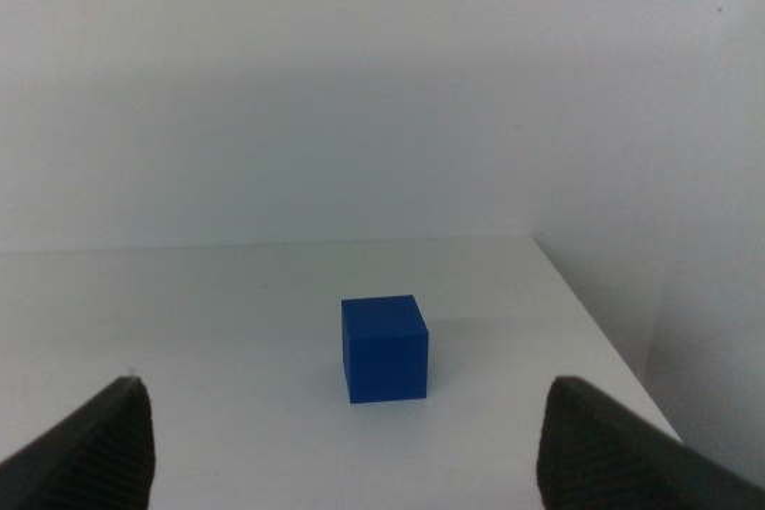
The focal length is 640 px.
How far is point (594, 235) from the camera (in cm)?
66.9
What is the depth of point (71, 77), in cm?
59.7
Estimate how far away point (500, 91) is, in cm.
60.4
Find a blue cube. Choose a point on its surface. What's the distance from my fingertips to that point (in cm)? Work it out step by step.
Where the fingertips would meet: at (349, 424), depth ≈ 11.9 cm
Blue cube: at (384, 347), depth ≈ 39.3 cm
Ahead = object depth − fingertip depth = 39.3 − 11.9 = 27.4 cm
Right of the fingertips ≈ 3.7 cm
Down from the fingertips ≈ 2.6 cm
Total distance = √(ahead² + right² + down²) = √(27.4² + 3.7² + 2.6²) = 27.8 cm
